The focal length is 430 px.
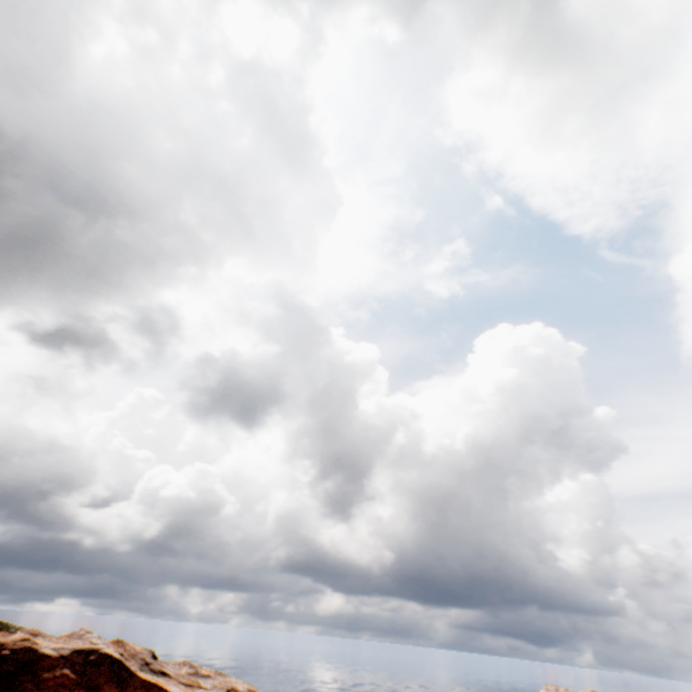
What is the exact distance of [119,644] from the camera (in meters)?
49.1

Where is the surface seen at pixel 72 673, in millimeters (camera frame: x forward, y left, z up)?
(33832, 22048, -26407)

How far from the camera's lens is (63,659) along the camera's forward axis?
113ft

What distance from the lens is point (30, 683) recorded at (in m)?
32.3

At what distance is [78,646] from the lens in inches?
1399

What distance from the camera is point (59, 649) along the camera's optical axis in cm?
3477

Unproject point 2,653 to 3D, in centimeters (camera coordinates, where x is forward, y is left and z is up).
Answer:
(3286, 2691, -2411)

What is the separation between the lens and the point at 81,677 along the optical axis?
1335 inches

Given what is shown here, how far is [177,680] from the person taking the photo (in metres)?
50.6

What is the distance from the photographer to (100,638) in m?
45.0

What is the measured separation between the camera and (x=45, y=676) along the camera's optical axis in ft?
108

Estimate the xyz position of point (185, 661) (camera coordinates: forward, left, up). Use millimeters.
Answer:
(54994, 21002, -41166)
